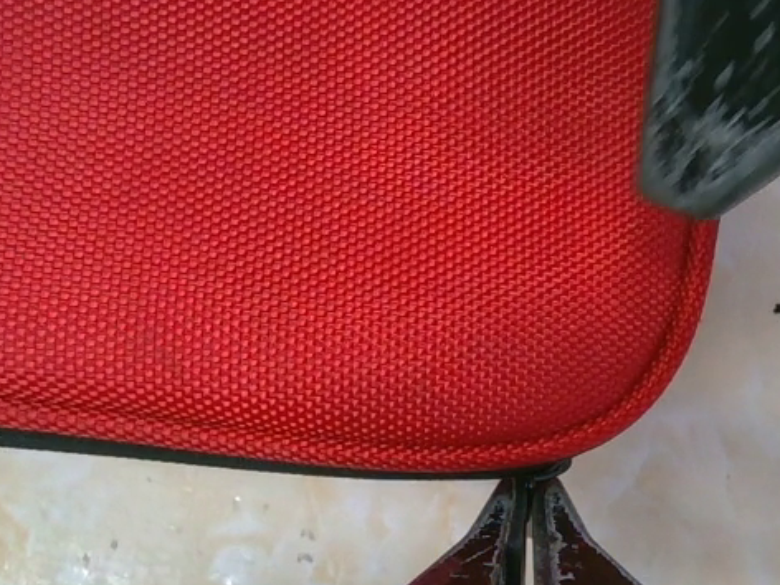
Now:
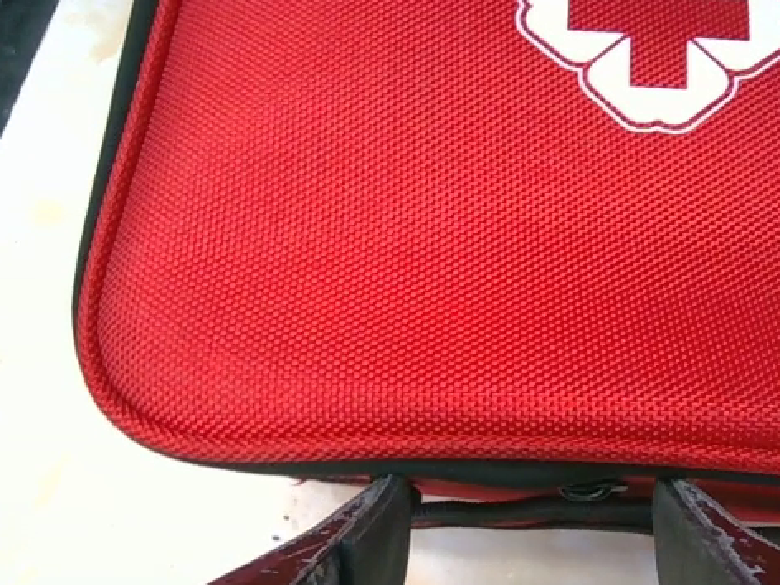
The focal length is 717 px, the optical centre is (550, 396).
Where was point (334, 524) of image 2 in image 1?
on the gripper
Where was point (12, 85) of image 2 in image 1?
out of view
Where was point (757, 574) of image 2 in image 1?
on the gripper
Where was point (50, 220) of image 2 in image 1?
out of view
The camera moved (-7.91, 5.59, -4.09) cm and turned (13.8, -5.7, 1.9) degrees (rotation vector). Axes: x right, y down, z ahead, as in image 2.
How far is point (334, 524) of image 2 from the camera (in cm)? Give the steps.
In image 1: it moves with the camera, so can't triangulate
Estimated depth ~ 11.5 cm
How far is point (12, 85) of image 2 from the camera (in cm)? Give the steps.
In image 1: out of view, so can't triangulate
Estimated depth ~ 27.9 cm
